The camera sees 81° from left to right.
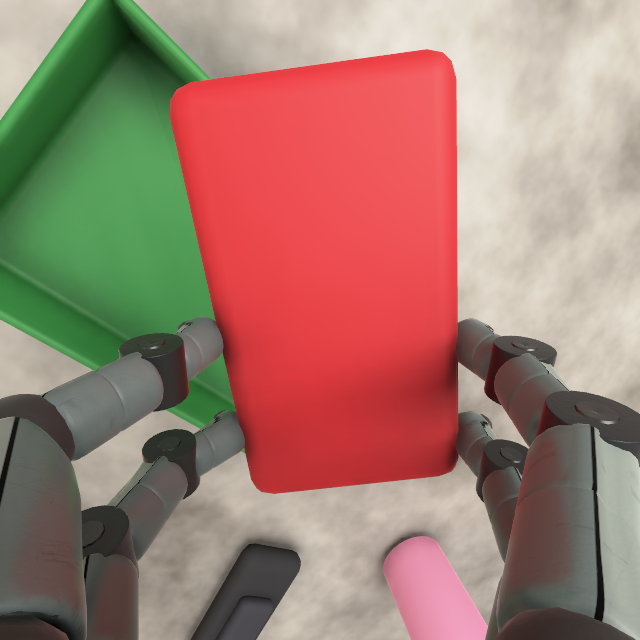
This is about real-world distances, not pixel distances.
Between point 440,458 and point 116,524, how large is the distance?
0.333 ft

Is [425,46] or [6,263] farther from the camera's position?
[425,46]

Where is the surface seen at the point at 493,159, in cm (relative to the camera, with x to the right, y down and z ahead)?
(19.2, -17.8, 41.6)

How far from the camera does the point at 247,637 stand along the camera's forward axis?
51.2 centimetres

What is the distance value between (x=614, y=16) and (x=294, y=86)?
1.660ft

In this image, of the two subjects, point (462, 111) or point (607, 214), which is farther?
point (607, 214)

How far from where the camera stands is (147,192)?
33.9cm

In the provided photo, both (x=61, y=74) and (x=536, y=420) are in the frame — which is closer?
(x=536, y=420)

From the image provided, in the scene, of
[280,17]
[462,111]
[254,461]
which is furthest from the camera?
[462,111]

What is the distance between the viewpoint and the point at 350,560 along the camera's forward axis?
58.3 centimetres

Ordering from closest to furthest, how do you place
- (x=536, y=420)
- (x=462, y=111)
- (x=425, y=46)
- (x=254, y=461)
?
(x=536, y=420), (x=254, y=461), (x=425, y=46), (x=462, y=111)

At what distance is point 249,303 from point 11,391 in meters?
0.397

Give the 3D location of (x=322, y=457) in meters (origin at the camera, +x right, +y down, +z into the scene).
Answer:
(0.001, 0.049, 0.133)

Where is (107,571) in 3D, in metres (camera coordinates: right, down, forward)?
(-0.045, 0.053, 0.080)

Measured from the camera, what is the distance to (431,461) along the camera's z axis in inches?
5.27

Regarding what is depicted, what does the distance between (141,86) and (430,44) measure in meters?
0.269

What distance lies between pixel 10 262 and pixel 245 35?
28.6cm

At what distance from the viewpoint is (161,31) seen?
0.823 ft

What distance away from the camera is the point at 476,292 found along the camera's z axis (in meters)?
0.471

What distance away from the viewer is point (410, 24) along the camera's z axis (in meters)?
0.351

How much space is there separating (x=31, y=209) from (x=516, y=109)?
1.588ft

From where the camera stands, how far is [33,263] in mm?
336

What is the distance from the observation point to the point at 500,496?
105mm
